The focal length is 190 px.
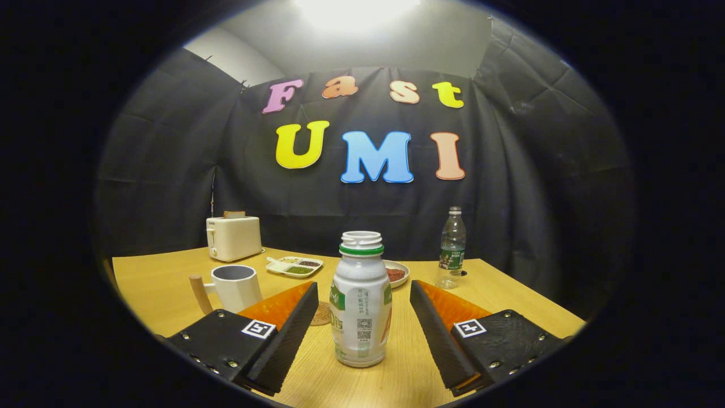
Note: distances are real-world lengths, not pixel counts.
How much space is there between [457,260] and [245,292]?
1.405ft

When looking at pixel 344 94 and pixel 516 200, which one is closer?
pixel 516 200

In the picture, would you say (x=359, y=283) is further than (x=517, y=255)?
No

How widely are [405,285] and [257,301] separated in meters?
0.33

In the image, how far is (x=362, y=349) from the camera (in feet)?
0.44

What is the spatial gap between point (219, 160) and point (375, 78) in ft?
4.11

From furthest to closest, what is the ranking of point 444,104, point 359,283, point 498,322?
point 444,104 → point 359,283 → point 498,322

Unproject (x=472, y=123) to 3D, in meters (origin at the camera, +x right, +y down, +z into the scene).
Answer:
(0.580, -0.553, 0.799)

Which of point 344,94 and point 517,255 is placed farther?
point 344,94

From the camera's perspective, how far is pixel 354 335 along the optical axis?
134 millimetres

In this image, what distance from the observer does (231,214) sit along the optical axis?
0.57 metres

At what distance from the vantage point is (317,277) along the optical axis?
46.1 centimetres

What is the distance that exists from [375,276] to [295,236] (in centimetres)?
85.6

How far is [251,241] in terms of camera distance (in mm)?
610

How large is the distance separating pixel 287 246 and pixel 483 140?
1.24 metres

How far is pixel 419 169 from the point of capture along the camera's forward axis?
83.9cm

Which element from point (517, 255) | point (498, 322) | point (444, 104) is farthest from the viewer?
point (444, 104)

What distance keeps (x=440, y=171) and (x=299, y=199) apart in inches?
28.23

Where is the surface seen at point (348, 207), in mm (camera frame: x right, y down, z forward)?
(-92, -21, 871)

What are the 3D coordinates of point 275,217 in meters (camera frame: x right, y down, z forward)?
(-0.499, 0.039, 0.922)

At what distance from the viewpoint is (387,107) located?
85.3 centimetres

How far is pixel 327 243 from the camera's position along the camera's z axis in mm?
883

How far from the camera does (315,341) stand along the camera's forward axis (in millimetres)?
194
